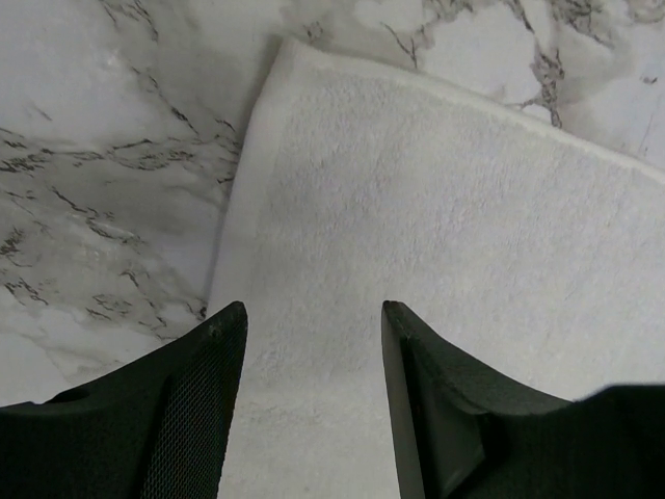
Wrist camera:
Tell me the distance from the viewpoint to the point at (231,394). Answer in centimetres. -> It's about 12.1 cm away.
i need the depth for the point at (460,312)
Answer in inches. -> 8.8 in from the camera.
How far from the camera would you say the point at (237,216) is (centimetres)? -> I'd say 17.7 cm.
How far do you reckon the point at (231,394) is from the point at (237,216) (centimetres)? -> approx 7.7 cm
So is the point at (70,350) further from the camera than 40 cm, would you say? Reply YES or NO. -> NO
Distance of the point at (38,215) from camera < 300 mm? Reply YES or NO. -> YES
